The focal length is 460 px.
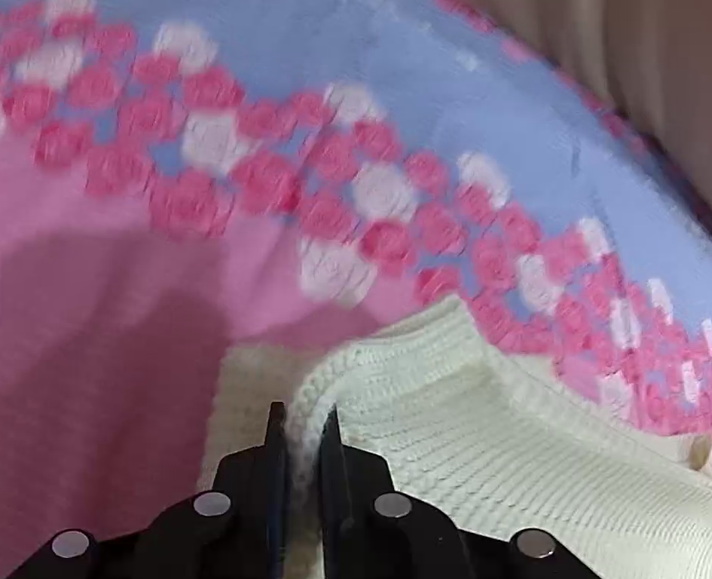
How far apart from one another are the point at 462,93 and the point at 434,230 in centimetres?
11.8

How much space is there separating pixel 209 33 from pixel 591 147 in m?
0.30

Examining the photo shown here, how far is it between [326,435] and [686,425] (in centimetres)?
30.5

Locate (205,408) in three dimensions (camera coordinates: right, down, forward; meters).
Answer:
(-0.050, 0.040, 0.147)

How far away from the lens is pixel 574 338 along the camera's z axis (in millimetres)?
236

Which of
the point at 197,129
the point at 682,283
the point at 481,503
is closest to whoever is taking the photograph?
the point at 481,503

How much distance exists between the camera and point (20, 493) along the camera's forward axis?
0.356 feet

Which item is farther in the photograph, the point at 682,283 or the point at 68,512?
the point at 682,283

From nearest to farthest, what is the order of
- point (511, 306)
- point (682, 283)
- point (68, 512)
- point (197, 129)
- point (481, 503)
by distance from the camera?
point (68, 512) → point (481, 503) → point (197, 129) → point (511, 306) → point (682, 283)

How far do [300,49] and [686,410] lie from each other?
1.162 feet

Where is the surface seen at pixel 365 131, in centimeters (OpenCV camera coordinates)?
(0.6, -8.0, 22.8)

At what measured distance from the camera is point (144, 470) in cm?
13.0

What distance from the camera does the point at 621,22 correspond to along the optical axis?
30.7 cm

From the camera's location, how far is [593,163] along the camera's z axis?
1.060 feet

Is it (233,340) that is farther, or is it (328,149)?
(328,149)

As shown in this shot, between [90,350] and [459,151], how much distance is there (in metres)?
0.21

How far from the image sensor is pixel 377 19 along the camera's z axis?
10.95 inches

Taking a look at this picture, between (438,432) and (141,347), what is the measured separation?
108mm

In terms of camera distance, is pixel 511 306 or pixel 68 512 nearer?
pixel 68 512

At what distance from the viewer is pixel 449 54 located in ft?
0.96

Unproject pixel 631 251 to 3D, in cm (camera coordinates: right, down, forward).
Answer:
(20.7, -2.8, 30.2)

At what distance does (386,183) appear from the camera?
8.64 inches

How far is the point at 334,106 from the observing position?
0.741ft
